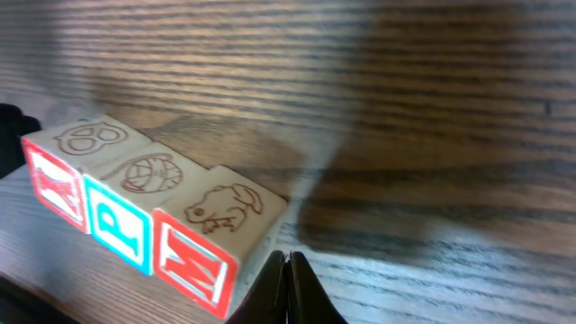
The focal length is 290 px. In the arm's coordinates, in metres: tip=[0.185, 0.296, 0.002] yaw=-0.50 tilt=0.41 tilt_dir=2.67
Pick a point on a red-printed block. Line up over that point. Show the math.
Red-printed block: pixel (57, 180)
Going straight down, the gripper lands at: (299, 244)
Error right in the picture ≈ -0.078 m
Error up in the picture ≈ 0.024 m
Picture right, in the arm's axes = (cos(yaw), sin(yaw)) = (cos(-0.50), sin(-0.50)) = (0.878, -0.479)
Picture up, in the arm's axes = (-sin(yaw), cos(yaw)) = (0.479, 0.878)
Move = error right * picture right + error up * picture up = -0.078 * (0.878, -0.479) + 0.024 * (0.479, 0.878) = (-0.057, 0.058) m
Goal = tip + move = (0.185, 0.296) + (-0.057, 0.058) = (0.128, 0.354) m
Length of the move = sqrt((-0.057)^2 + 0.058^2) = 0.081 m
Lined up before the move (within 0.02 m)? 0.081 >= 0.02, so no
